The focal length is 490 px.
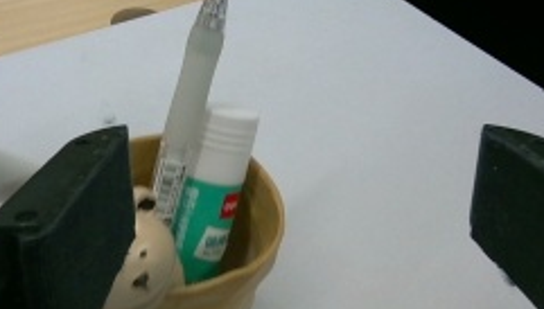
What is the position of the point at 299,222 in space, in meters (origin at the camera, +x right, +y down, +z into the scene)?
(0.015, 0.037, 0.279)

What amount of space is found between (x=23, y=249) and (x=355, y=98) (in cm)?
32.5

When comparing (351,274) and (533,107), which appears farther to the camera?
(533,107)

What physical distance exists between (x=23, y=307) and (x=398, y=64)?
0.389 m

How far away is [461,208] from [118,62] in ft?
0.808

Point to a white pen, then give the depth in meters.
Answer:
[195,91], 0.161 meters

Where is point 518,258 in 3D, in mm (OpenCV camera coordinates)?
(43, 18, 88)

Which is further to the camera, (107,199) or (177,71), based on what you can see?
(177,71)

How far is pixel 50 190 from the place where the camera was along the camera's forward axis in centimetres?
7.2

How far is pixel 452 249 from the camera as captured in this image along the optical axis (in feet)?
0.961

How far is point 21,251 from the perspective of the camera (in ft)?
0.202

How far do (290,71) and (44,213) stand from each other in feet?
1.035

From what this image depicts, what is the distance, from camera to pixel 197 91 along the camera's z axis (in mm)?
161

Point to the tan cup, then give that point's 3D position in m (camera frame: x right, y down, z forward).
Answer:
(195,298), at (-0.024, 0.045, 0.156)

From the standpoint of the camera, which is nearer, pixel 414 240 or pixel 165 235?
pixel 165 235

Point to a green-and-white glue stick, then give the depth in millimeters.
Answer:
(222,188), 175 millimeters

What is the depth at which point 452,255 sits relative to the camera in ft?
0.949

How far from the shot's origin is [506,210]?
0.291 ft

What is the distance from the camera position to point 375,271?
26.9cm

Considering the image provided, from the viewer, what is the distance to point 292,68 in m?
0.372
